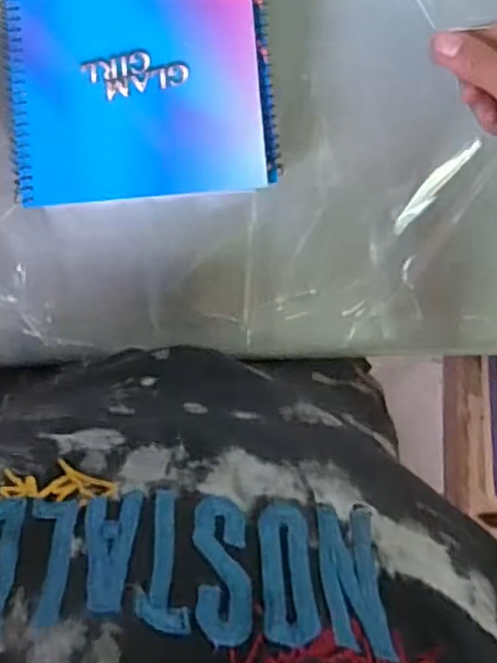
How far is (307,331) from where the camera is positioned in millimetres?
479

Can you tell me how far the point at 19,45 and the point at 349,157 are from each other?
24.0 cm

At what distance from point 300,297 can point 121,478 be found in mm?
244

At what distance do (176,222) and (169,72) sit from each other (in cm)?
10.8

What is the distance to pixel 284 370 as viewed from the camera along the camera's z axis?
479 mm

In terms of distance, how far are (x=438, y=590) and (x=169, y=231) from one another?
0.902 feet

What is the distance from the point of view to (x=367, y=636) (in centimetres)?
22.4

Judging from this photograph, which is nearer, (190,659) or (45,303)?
(190,659)

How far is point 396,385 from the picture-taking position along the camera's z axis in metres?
1.336

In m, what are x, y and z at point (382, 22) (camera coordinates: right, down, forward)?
(0.095, -0.216, 0.449)

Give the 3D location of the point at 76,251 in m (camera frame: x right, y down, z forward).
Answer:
(-0.116, -0.054, 0.440)

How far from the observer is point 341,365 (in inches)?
21.02

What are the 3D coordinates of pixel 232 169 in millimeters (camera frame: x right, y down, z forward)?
(-10, -97, 391)

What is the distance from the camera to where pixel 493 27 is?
0.358 metres

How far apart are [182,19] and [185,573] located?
29.1 cm

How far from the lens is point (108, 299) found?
44.8 centimetres

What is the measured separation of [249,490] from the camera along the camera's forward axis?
0.855 ft

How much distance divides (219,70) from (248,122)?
0.117ft

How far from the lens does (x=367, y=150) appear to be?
1.563ft
